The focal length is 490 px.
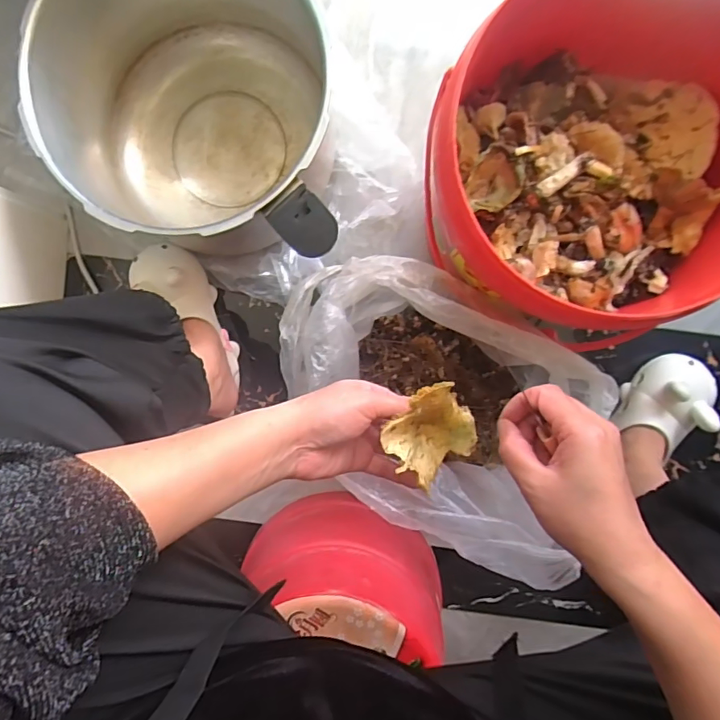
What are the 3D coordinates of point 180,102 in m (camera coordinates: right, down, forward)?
(-0.267, -0.384, 0.732)

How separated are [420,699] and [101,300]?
447 millimetres

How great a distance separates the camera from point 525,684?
41.3 cm

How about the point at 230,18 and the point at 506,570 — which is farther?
the point at 230,18

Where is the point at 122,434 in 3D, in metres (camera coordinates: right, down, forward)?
(-0.183, 0.057, 0.378)

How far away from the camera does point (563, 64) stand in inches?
20.99

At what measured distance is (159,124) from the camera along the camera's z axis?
0.74 meters

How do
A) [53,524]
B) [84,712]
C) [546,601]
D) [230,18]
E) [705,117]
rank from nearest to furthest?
[53,524] < [84,712] < [705,117] < [230,18] < [546,601]

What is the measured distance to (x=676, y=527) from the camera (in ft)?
1.69

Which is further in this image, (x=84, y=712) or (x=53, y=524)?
(x=84, y=712)

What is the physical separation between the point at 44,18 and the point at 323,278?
41.3 cm

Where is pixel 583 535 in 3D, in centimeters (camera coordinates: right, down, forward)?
(13.9, 10.9, 30.5)

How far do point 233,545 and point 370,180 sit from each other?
1.929 ft

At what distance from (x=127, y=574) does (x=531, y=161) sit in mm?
523

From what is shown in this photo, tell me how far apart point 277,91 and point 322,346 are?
428 mm

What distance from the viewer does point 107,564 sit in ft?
0.92

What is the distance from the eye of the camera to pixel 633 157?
521mm

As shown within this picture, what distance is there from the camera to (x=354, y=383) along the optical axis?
39.1 centimetres

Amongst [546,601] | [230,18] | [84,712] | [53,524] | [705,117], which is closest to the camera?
[53,524]

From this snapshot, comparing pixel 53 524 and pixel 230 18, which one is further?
pixel 230 18

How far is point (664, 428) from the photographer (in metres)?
0.69

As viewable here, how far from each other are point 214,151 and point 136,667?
660 mm

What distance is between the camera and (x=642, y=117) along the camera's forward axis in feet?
1.73
